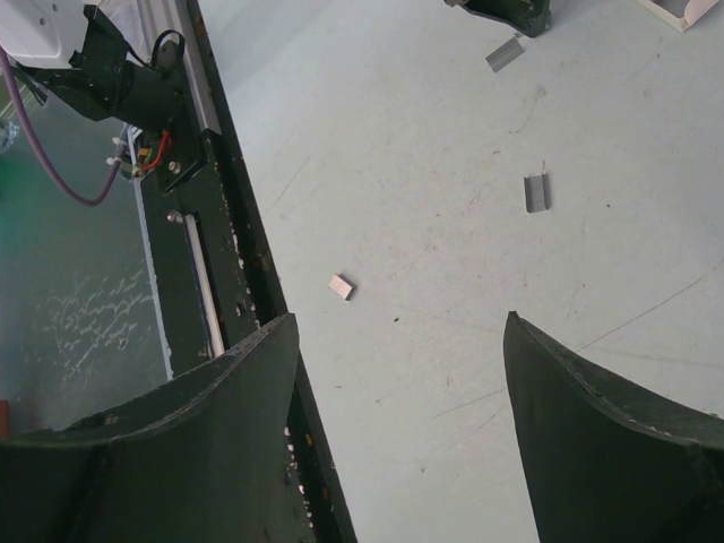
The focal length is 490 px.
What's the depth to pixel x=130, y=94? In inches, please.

The camera is 20.8 inches from pixel x=130, y=94.

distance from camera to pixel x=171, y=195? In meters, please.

I'd say 0.562 meters.

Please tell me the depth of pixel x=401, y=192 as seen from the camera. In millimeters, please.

It's 392 millimeters away.

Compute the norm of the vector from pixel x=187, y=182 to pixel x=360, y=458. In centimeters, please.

About 35.6 centimeters, straight-line.

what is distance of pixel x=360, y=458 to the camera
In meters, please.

Somewhere near 0.367 meters.

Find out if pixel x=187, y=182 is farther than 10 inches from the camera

Yes

